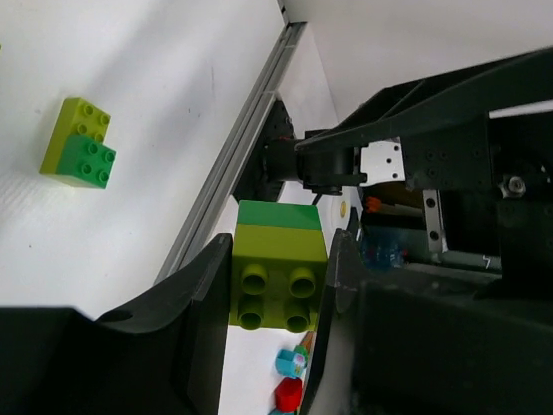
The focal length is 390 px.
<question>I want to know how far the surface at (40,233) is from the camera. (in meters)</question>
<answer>0.295 m</answer>
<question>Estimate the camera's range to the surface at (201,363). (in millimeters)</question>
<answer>85 mm</answer>
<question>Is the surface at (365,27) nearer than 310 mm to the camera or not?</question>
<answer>No</answer>
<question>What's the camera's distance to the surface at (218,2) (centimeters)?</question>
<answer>47.1 cm</answer>
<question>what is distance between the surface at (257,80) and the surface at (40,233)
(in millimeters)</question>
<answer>379 mm</answer>
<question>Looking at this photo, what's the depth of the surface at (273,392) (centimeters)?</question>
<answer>69.5 cm</answer>
